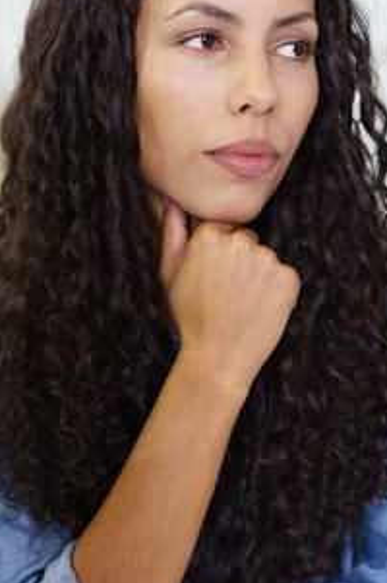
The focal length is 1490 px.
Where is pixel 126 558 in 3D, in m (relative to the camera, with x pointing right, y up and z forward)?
(-0.05, -0.21, 1.16)

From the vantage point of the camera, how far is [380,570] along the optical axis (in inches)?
50.6

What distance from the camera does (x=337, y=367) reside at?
1341 millimetres

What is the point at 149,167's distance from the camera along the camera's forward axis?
4.24ft

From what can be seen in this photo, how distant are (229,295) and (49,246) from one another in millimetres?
166

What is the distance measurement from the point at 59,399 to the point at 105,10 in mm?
331

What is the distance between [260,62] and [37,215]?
0.24 m

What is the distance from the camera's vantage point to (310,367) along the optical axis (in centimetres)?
135

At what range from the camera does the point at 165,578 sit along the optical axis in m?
1.16

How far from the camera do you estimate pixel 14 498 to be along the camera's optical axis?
3.96 ft

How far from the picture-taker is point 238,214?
128 cm

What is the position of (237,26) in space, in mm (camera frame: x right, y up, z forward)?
(35, 216, 1216)

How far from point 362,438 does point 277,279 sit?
0.56 feet

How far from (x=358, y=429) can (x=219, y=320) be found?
185 millimetres

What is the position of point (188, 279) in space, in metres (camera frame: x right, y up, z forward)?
(0.00, 0.01, 1.26)

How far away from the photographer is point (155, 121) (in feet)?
4.14

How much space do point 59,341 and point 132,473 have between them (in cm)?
15

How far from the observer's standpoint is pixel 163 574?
1163mm
